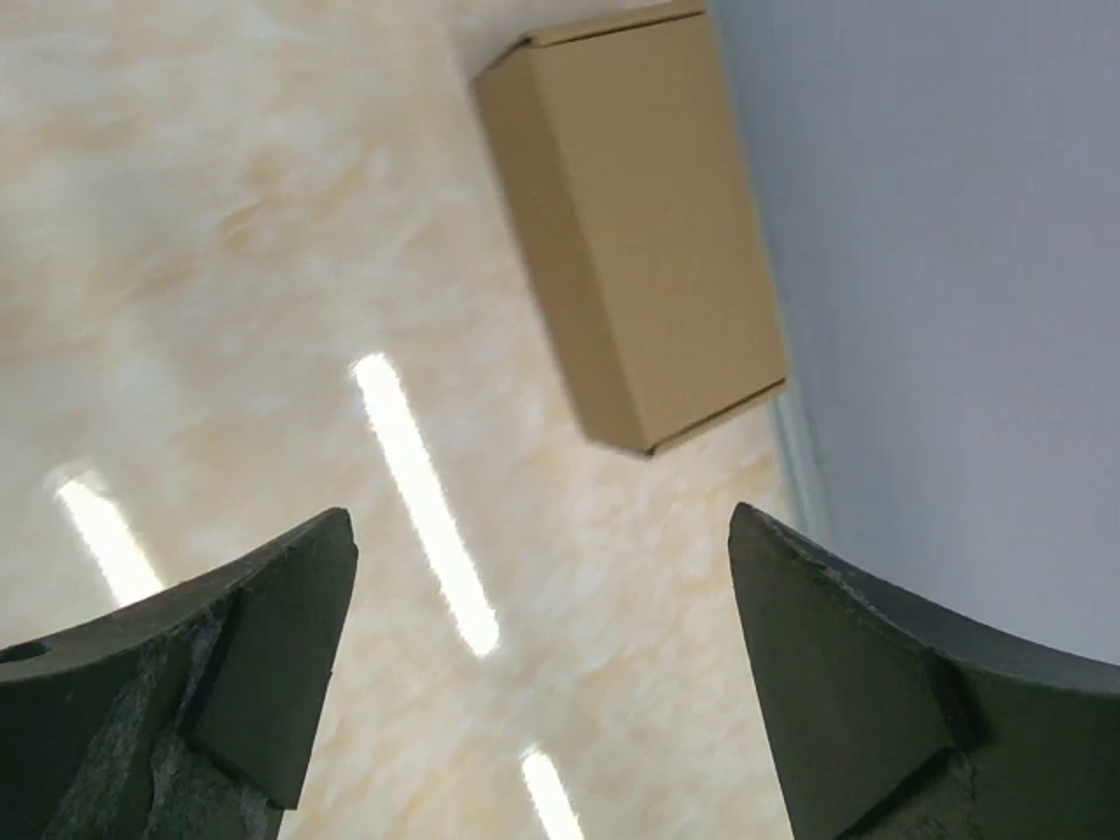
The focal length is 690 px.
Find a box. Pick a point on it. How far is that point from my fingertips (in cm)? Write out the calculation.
Where the fingertips would meet: pixel (542, 519), depth ≈ 14.9 cm
Box: pixel (604, 112), depth ≈ 27.9 cm
Forward = object depth - fingertip depth = 27.9 - 14.9 = 13.0 cm
Right of the fingertips ≈ 2.2 cm
Down from the fingertips ≈ -14.8 cm
Straight-line distance = √(forward² + right² + down²) = √(13.0² + 2.2² + (-14.8)²) = 19.8 cm
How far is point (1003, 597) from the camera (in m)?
0.391
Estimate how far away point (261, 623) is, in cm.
9.9
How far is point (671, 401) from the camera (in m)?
0.313
